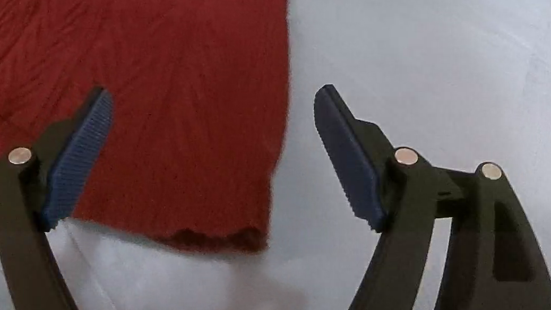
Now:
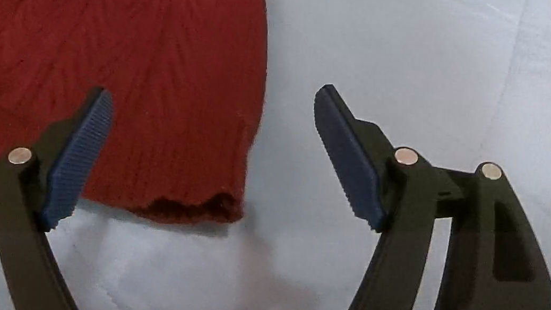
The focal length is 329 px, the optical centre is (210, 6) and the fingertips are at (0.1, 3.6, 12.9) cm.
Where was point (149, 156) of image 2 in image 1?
[171, 184]
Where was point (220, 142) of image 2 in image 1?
[243, 171]
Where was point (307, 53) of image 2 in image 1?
[329, 77]
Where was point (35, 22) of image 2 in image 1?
[50, 34]
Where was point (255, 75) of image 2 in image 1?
[276, 99]
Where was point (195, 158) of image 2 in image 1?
[219, 188]
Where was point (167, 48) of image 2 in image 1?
[187, 68]
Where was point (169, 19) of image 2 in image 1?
[189, 37]
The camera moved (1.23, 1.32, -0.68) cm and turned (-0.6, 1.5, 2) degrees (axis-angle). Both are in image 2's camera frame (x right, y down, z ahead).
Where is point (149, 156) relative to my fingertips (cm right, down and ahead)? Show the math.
In image 1: (171, 184)
Lens distortion: too large to triangulate
Depth by eye ≈ 17.7 cm
Right of the camera ≈ -3.6 cm
Down from the camera ≈ 8.8 cm
Offset = (right, down, depth) − fingertips = (-3.6, 8.8, 17.7) − (0.1, 3.6, 12.9) = (-3.7, 5.2, 4.8) cm
Would the fingertips close on that exact spot? no
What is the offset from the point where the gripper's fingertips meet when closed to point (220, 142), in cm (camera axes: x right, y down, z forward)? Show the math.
In image 1: (243, 171)
Lens distortion: too large to triangulate
Depth by eye ≈ 18.2 cm
Right of the camera ≈ 0.6 cm
Down from the camera ≈ 8.0 cm
Offset = (right, down, depth) − fingertips = (0.6, 8.0, 18.2) − (0.1, 3.6, 12.9) = (0.5, 4.4, 5.3) cm
Would the fingertips close on that exact spot? no
